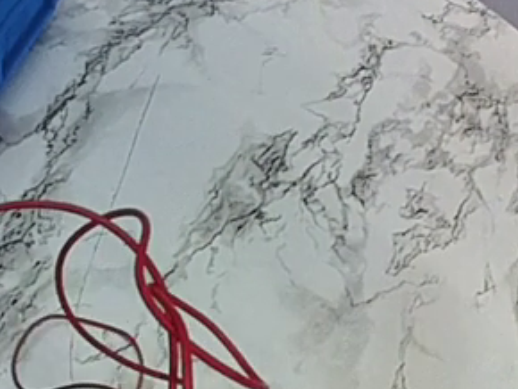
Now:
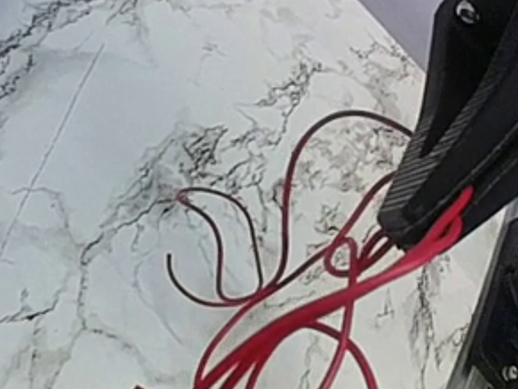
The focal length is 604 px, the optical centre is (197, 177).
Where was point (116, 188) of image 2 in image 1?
[187, 215]
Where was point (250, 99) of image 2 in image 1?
[319, 95]
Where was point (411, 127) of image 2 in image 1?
[498, 84]
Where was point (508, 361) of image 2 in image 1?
out of view
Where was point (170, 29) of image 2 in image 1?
[226, 42]
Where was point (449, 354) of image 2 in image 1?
out of view
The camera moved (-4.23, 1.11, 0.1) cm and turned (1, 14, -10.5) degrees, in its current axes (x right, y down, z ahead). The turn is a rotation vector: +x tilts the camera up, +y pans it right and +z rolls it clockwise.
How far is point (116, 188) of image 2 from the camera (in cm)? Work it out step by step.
Same point in image 1: (187, 215)
Lens distortion: small
Corrected for the turn = (187, 215) rotated by (-1, -14, 10.5) degrees = (28, 211)
Shift in x = 28 - 116 = -88 px
Pixels from centre = 28 - 197 = -169 px
Depth = (focal length * move right - pixels from centre * move ahead) / shift = (604 * (-4.23) - (-169) * 0.1) / (-88) = (-2554.92 - (-16.9)) / (-88) = -2538.02 / (-88) = 28.8 cm
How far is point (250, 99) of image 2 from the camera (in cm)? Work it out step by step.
Same point in image 1: (319, 95)
Lens distortion: small
Corrected for the turn = (319, 95) rotated by (-1, -14, 10.5) degrees = (182, 117)
Shift in x = 182 - 250 = -68 px
Pixels from centre = 182 - 197 = -15 px
Depth = (focal length * move right - pixels from centre * move ahead) / shift = (604 * (-4.23) - (-15) * 0.1) / (-68) = (-2554.92 - (-1.5)) / (-68) = -2553.42 / (-68) = 37.6 cm
